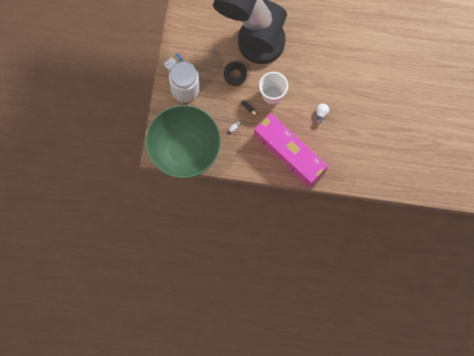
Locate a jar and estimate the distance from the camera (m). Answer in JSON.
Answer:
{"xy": [184, 81], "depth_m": 2.720}

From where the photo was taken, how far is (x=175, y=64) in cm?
273.2

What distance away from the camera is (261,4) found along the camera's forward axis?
2665mm

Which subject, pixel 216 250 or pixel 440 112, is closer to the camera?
pixel 440 112

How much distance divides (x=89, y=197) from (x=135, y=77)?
1.411 feet

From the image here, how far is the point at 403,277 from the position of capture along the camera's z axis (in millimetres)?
3364

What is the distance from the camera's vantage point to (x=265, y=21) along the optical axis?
270.1 centimetres

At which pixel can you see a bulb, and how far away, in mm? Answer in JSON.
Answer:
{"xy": [321, 113], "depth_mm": 2805}

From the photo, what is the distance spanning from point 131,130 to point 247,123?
29.35 inches

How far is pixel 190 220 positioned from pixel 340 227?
479 mm

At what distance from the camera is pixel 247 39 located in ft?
9.019

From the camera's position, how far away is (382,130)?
9.269 feet

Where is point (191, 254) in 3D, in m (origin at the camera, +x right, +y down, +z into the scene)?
(-0.144, 0.243, 3.373)

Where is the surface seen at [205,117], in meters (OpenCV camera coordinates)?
(-0.082, -0.157, 2.762)

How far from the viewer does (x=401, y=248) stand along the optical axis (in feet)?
11.110

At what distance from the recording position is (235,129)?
110.65 inches

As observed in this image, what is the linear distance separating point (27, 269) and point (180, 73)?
98.6 centimetres

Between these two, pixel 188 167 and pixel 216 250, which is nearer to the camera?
pixel 188 167
